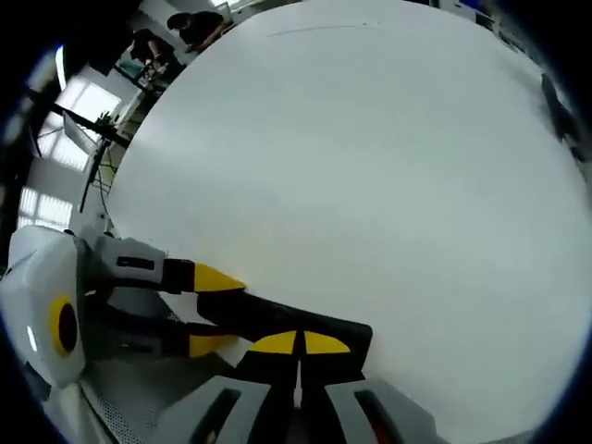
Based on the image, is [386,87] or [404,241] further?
[386,87]

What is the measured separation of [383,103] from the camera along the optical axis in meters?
0.147

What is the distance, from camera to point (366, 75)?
0.523 ft

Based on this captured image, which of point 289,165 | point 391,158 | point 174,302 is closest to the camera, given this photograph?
point 391,158

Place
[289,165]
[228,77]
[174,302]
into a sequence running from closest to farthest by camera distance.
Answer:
[289,165] → [174,302] → [228,77]

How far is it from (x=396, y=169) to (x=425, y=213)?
0.134ft

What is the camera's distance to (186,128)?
26.3 centimetres

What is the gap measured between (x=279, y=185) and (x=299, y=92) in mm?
127

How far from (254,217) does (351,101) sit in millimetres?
154

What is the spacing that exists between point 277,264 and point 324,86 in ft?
0.665

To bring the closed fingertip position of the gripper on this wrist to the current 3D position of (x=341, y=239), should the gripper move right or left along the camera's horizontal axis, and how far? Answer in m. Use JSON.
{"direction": "right", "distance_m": 0.021}

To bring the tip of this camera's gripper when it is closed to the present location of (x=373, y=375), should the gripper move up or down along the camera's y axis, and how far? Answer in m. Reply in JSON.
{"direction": "down", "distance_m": 0.048}

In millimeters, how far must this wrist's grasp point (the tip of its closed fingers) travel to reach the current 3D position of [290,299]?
26

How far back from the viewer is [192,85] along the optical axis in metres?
0.325

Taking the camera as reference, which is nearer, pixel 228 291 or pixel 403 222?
pixel 403 222

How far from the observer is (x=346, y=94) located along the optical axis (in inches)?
6.41

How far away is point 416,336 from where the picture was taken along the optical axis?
107 millimetres

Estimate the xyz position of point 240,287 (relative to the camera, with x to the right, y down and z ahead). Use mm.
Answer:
(-47, 41, 153)

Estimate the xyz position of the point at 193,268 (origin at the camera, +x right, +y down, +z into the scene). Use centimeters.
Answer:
(-7.2, 2.2, 12.1)

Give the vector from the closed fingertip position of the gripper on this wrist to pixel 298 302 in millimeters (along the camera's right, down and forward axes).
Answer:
(-11, -6, 16)

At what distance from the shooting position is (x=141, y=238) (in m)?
0.250

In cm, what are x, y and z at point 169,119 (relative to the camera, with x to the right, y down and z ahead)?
(-29.1, -26.8, 31.3)

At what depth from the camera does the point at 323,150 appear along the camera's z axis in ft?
0.523

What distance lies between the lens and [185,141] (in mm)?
251

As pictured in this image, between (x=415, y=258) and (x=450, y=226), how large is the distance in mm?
38

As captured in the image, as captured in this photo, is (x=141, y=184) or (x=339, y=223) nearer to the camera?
(x=339, y=223)

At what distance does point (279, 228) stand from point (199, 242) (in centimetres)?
9.7
